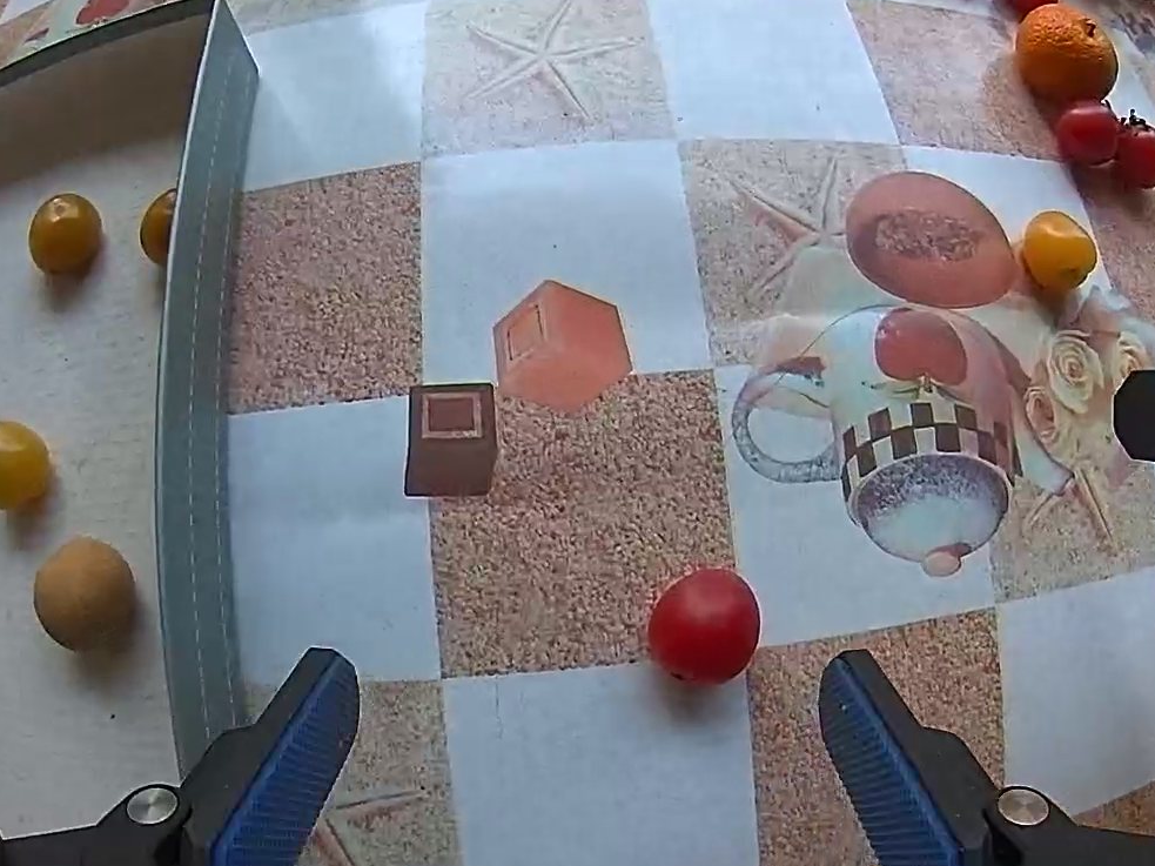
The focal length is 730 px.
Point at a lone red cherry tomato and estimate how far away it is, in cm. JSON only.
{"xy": [702, 626], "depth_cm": 13.6}
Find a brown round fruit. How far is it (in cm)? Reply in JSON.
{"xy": [85, 593], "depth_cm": 12.6}
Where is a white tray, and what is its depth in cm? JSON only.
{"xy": [206, 321], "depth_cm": 14.4}
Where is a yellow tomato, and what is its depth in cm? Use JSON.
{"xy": [12, 464], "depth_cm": 13.4}
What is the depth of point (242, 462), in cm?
15.7
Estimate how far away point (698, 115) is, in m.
0.18
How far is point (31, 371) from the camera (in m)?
0.15
